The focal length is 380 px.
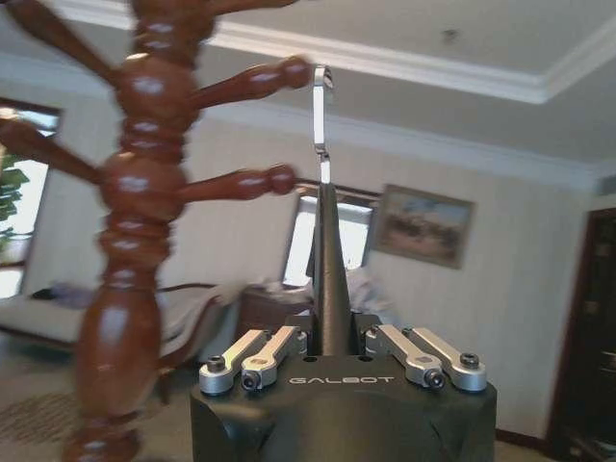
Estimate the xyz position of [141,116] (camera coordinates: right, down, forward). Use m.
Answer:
(-0.155, -0.110, 0.350)

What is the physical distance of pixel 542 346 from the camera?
326.5 cm

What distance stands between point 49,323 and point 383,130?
10.169ft

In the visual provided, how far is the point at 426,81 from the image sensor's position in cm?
240.5

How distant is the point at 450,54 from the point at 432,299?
1981mm

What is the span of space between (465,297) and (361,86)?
1997 millimetres

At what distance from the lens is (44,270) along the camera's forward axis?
349.1 centimetres

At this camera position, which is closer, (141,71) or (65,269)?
(141,71)

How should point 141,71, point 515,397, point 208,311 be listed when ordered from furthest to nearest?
point 515,397 → point 208,311 → point 141,71

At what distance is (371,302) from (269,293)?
785mm

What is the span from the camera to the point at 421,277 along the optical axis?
3.343 meters

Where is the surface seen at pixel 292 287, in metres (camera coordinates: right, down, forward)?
(-0.145, 0.439, 3.241)

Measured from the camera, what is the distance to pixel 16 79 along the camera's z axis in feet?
11.717

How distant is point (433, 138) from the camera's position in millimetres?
3365

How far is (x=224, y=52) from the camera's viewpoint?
8.427 ft

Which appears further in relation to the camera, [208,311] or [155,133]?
[208,311]

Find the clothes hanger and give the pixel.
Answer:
(328, 279)

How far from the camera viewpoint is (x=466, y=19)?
193.7cm
